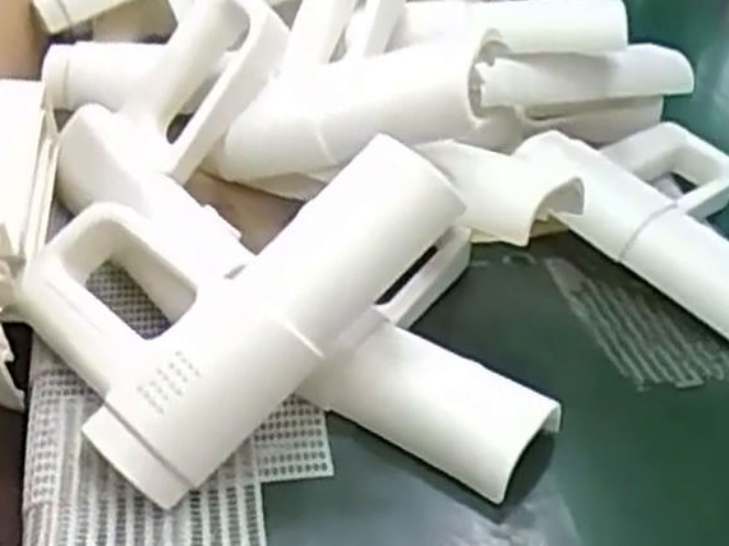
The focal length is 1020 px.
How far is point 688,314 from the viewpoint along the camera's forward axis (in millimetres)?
602

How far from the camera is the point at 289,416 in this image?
53.4 cm

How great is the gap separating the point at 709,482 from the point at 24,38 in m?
0.606

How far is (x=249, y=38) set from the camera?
69.3cm

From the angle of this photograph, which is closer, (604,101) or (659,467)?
(659,467)

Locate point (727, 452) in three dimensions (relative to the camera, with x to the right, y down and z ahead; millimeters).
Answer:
(182, 90, 514)

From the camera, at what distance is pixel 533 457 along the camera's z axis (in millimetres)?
503

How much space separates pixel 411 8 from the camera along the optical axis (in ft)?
2.325

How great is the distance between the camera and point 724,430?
0.530 m

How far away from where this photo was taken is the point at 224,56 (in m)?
0.739

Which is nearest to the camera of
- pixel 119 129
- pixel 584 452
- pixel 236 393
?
pixel 236 393

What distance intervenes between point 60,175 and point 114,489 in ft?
0.867

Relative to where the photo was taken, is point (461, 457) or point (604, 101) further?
point (604, 101)

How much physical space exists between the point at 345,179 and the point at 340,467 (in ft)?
0.476

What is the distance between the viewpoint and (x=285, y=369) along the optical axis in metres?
0.475

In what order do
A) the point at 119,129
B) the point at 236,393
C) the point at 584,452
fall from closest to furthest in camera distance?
the point at 236,393 → the point at 584,452 → the point at 119,129

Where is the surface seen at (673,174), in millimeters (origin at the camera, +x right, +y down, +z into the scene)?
(231, -74, 767)

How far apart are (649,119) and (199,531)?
1.638 ft

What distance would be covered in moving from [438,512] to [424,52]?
9.82 inches

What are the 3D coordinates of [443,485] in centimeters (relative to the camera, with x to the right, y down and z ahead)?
(3.9, 10.5, 50.3)

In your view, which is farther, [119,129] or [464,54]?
[119,129]

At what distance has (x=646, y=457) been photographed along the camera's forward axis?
1.700ft

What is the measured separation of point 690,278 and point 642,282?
0.091 feet
